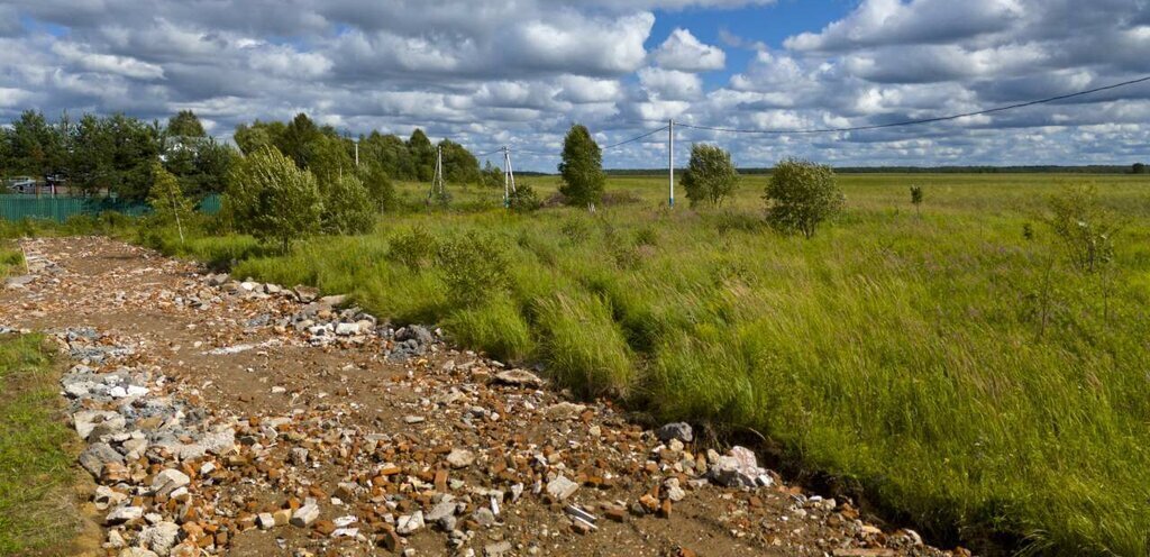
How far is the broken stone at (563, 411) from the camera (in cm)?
599.0
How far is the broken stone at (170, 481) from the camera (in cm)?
450.0
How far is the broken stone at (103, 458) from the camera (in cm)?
476.6
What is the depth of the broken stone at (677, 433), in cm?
531.2
